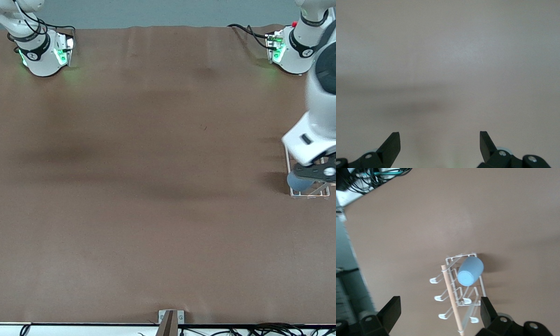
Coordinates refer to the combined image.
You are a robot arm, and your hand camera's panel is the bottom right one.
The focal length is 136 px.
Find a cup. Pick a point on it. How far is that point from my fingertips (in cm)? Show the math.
Where the fingertips would meet: pixel (440, 304), depth ≈ 16.4 cm
Cup: pixel (471, 270), depth ≈ 40.7 cm
Forward = object depth − fingertip depth = 40.7 − 16.4 = 24.3 cm
Right of the fingertips ≈ 7.6 cm
Down from the fingertips ≈ -1.0 cm
Total distance = √(forward² + right² + down²) = √(24.3² + 7.6² + (-1.0)²) = 25.5 cm
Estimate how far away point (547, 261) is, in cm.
45.8
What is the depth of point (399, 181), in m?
0.60
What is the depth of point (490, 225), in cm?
50.2
